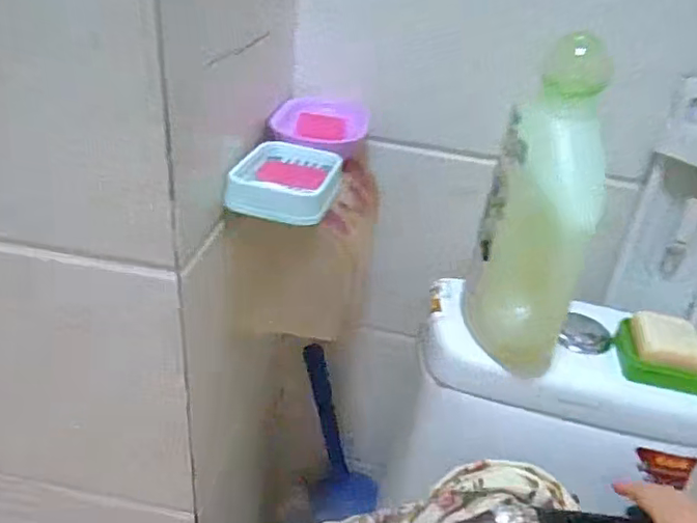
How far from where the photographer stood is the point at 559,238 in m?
0.537

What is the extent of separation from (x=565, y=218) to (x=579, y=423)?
0.871 feet

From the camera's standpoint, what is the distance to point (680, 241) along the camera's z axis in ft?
2.245

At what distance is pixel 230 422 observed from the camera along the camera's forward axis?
995 mm

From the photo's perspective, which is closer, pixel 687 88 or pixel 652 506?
pixel 652 506

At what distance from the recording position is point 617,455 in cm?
63.5

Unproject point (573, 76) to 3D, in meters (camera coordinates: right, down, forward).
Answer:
(0.194, -0.160, 0.504)

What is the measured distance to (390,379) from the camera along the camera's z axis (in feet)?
3.159

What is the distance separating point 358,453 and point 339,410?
0.077 metres

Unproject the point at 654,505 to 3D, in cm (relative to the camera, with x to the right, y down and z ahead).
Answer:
(25.3, 20.2, 48.1)

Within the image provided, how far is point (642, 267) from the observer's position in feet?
2.401

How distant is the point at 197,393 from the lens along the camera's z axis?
94.9 cm

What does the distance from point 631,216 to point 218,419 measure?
0.700 m

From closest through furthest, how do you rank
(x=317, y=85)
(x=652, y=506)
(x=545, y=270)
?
(x=652, y=506), (x=545, y=270), (x=317, y=85)

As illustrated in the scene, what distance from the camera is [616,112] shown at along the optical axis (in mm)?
701

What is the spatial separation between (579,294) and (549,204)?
314 millimetres

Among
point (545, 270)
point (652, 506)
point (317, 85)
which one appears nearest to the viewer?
point (652, 506)

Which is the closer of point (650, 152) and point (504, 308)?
point (504, 308)

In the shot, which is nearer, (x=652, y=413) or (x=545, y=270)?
(x=545, y=270)

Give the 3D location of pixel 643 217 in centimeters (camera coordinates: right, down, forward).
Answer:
(36.1, -5.4, 71.3)

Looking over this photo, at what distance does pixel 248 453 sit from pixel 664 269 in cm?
71.6

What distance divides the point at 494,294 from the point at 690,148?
11.16 inches

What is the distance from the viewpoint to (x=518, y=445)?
2.250ft
